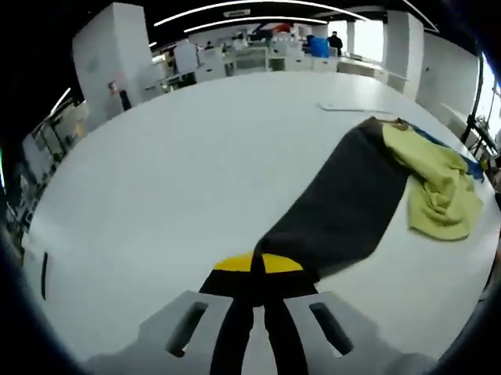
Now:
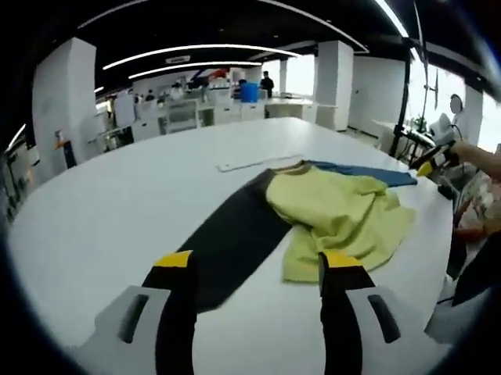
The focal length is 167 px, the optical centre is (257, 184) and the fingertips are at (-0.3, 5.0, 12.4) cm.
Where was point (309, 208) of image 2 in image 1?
[423, 162]
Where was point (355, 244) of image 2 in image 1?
[451, 210]
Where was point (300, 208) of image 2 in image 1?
[416, 159]
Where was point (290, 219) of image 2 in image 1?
[408, 167]
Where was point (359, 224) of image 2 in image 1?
[453, 193]
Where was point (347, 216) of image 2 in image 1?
[451, 178]
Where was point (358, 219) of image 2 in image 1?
[453, 188]
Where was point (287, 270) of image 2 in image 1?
[412, 217]
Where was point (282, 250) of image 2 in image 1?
[405, 196]
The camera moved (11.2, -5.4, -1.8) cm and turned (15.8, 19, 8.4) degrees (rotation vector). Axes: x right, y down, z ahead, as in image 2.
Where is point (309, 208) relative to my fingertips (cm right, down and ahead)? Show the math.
Same point in image 1: (423, 162)
Lens distortion: too large to triangulate
Estimated depth: about 29.9 cm
Right of the camera: about 9.7 cm
Down from the camera: about 4.4 cm
Offset = (right, down, depth) - fingertips = (9.7, 4.4, 29.9) - (-0.3, 5.0, 12.4) = (10.0, -0.6, 17.5) cm
Would the fingertips close on that exact spot? no
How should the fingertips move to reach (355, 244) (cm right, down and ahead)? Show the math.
Same point in image 1: (451, 210)
Lens distortion: too large to triangulate
Estimated depth: about 22.7 cm
Right of the camera: about 16.0 cm
Down from the camera: about 9.9 cm
Offset = (right, down, depth) - fingertips = (16.0, 9.9, 22.7) - (-0.3, 5.0, 12.4) = (16.3, 4.9, 10.3) cm
Would the fingertips close on that exact spot? no
